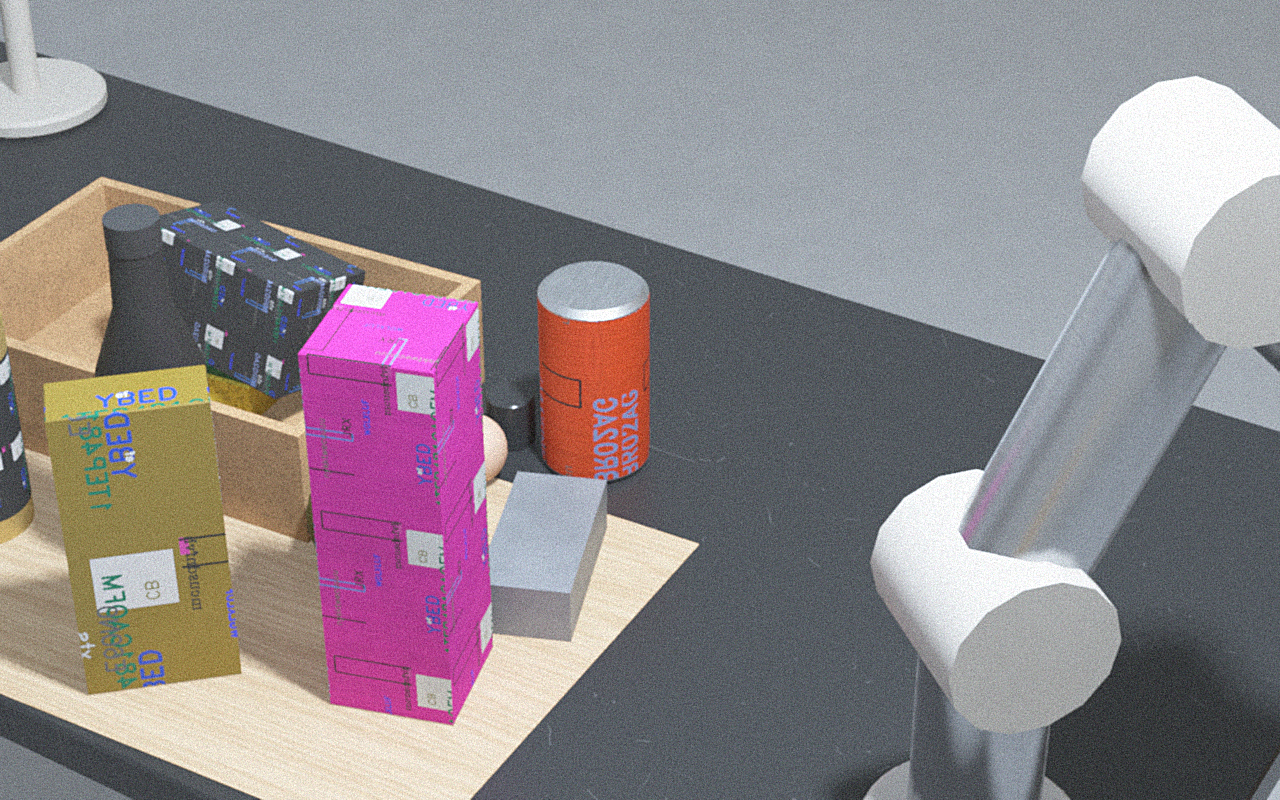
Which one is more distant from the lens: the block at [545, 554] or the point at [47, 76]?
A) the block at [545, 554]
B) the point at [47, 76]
B) the point at [47, 76]
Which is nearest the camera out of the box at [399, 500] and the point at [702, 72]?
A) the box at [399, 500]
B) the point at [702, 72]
A) the box at [399, 500]
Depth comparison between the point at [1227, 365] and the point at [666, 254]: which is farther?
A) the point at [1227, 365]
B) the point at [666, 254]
A) the point at [1227, 365]
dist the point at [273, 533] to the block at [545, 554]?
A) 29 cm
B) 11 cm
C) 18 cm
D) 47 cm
C) 18 cm
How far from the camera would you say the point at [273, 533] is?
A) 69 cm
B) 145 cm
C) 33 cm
B) 145 cm
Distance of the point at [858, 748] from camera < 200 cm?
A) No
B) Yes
B) Yes
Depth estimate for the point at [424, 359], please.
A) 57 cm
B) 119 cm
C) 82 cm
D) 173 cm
B) 119 cm
